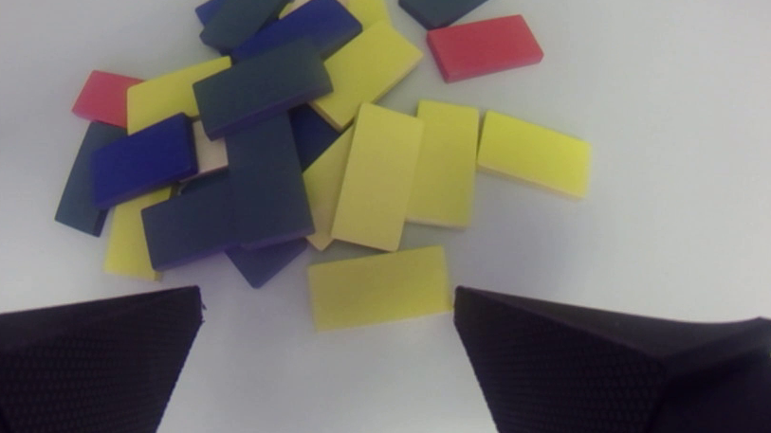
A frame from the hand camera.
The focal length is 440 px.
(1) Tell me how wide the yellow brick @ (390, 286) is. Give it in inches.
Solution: 0.8 in, roughly.
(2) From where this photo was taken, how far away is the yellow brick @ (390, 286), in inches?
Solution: Roughly 5.0 in.
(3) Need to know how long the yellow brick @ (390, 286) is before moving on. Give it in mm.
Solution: 42 mm.
